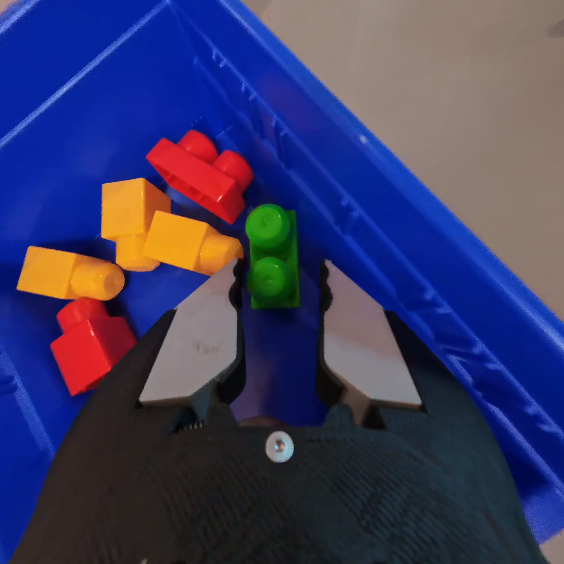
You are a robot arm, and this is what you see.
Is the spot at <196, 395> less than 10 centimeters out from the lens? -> Yep
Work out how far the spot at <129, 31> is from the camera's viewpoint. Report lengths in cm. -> ~11.7 centimeters
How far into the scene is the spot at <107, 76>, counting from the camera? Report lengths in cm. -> ~12.5 centimeters
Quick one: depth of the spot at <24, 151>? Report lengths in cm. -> ~12.8 centimeters
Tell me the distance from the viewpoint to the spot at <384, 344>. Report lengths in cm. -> ~7.8 centimeters
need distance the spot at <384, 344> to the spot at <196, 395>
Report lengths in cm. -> ~5.9 centimeters
